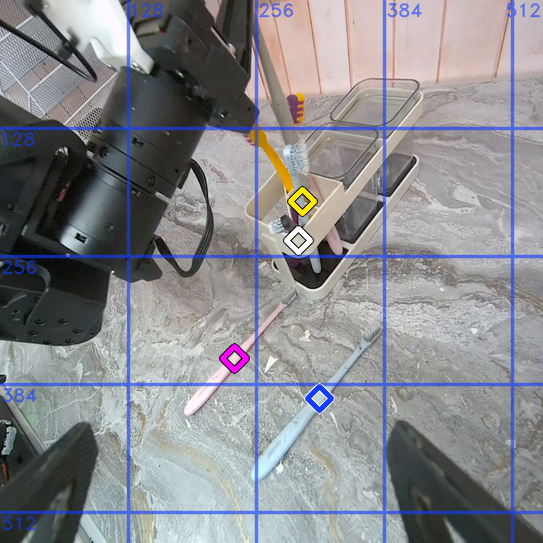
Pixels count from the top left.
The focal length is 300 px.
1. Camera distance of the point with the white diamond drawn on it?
Approximately 28.9 cm
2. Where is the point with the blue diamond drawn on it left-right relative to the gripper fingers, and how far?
7.4 cm to the right
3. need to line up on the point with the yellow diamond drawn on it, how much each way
5.5 cm to the right, then 1.0 cm up
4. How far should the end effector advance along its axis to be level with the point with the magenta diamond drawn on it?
Approximately 21.5 cm
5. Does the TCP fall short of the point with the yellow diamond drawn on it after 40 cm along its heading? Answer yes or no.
No
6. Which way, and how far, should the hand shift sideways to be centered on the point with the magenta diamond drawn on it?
1.3 cm to the left
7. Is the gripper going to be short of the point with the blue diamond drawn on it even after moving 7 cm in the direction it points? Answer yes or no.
Yes
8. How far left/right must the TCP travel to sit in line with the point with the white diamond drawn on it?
5.0 cm to the right
